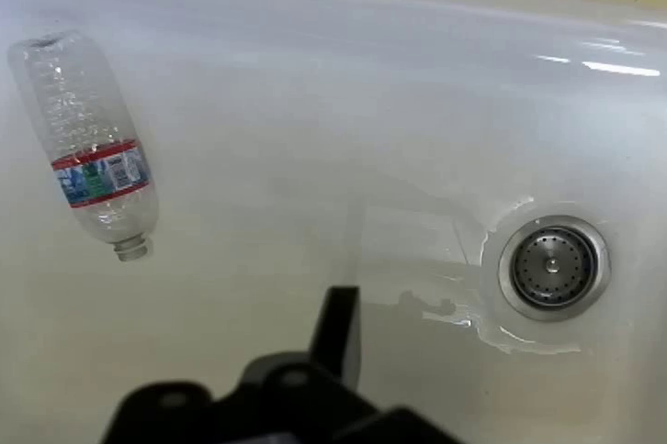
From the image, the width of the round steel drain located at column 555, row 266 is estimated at 10.9 centimeters.
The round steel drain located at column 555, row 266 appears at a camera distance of 67.3 centimeters.
